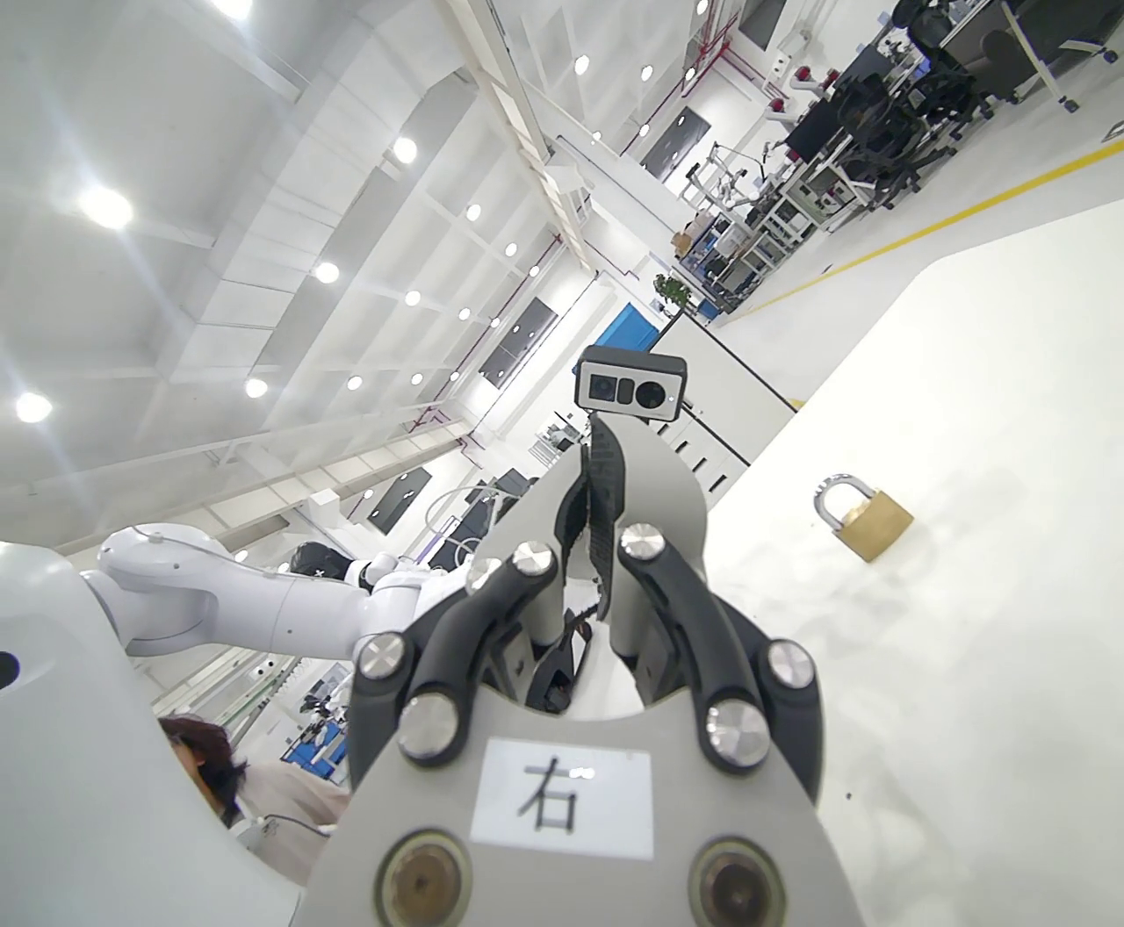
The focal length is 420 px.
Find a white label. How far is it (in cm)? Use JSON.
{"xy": [544, 796], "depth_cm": 5.5}
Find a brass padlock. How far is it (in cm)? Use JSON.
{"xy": [875, 522], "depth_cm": 28.9}
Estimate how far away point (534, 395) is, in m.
6.97
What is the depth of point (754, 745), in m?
0.06
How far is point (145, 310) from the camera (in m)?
3.12
